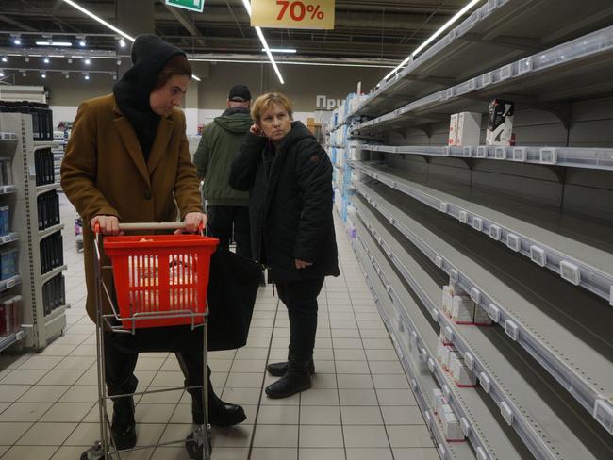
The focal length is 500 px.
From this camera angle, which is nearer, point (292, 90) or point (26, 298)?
point (26, 298)

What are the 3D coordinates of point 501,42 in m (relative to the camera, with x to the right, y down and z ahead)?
(0.92, -0.89, 2.36)

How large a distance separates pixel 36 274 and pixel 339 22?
11.9m

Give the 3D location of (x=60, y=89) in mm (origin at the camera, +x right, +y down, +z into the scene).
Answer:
(-9866, -5662, 20000)

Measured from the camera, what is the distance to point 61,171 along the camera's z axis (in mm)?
2074

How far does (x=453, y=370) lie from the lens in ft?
7.58

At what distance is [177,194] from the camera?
2299 mm

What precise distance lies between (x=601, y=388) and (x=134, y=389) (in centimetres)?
205

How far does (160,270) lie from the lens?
1606 mm

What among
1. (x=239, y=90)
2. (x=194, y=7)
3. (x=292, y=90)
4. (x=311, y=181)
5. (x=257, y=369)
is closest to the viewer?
(x=311, y=181)

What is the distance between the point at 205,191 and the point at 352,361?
1908mm

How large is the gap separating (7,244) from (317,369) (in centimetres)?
228

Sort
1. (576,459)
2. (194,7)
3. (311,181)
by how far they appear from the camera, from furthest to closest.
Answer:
(194,7)
(311,181)
(576,459)

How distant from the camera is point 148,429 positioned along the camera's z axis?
103 inches

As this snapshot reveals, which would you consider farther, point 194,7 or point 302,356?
point 194,7

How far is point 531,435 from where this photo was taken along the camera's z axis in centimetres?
149

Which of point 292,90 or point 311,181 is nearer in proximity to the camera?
point 311,181

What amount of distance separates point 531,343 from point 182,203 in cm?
152

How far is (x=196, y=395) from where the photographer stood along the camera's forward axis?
2.54 meters

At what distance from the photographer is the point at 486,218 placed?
208 cm

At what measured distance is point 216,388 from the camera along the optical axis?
3092 millimetres

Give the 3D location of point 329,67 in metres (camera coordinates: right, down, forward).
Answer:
(0.93, -6.54, 20.02)

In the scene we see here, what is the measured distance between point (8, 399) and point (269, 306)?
2.30 m
